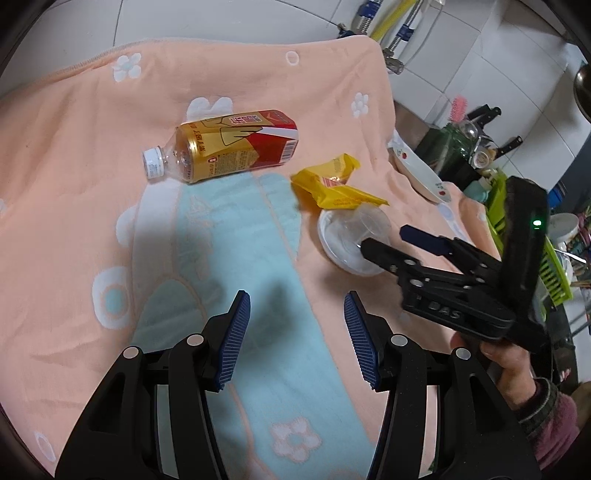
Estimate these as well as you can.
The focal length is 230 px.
- Find the distance between point 321,153 and the camera. I need it in inches. No need to be exact.
- 13 inches
- Report the depth value at point 293,257. I need it in inches. No need to be exact.
- 9 inches
- Where along the depth axis is point 207,310, counting from the camera in inches? No need to be exact.
- 6 inches
- whether point 439,299 is farther from the viewer than point 166,326
Reply YES or NO.
- NO
